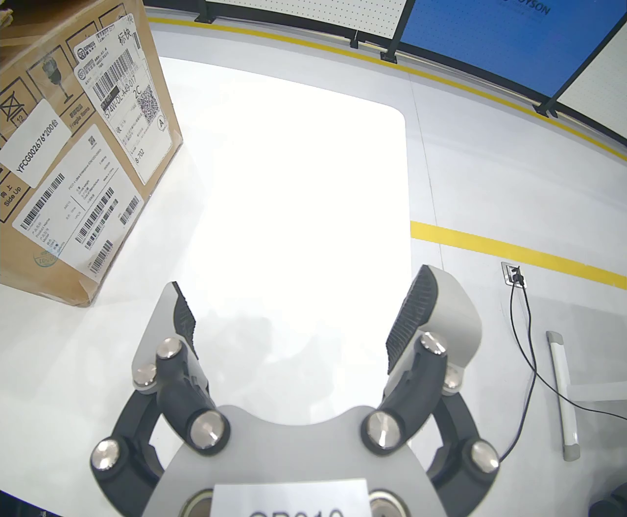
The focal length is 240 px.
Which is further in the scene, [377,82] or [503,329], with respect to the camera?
[377,82]

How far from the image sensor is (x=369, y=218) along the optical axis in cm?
29.3

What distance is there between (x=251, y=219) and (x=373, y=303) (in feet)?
0.530

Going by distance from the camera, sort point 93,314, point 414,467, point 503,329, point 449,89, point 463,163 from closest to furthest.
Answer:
point 414,467
point 93,314
point 503,329
point 463,163
point 449,89

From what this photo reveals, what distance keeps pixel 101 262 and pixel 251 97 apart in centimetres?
32.3

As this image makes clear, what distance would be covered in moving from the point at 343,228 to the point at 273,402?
18.8 cm

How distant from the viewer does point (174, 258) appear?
237mm

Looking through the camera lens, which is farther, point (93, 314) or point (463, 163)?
point (463, 163)

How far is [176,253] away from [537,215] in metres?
1.800

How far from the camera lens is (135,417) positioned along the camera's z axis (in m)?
0.068

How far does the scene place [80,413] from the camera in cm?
16.8

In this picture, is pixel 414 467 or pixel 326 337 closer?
pixel 414 467

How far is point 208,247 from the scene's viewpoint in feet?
0.812

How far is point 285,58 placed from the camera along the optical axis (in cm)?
165.8

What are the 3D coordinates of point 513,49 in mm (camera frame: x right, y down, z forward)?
(1611, -1607, 1659)

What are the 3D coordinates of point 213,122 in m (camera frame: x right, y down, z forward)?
(-0.139, -0.189, 0.337)

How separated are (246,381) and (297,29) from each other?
2.530 m

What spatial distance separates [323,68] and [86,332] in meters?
2.046

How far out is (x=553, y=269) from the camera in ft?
3.704

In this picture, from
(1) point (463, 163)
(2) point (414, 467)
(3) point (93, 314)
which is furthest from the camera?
(1) point (463, 163)

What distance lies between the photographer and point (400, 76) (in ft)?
5.762

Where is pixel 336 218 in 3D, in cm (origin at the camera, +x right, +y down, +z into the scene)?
(3.3, -4.0, 28.8)

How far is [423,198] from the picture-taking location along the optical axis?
121.2 cm
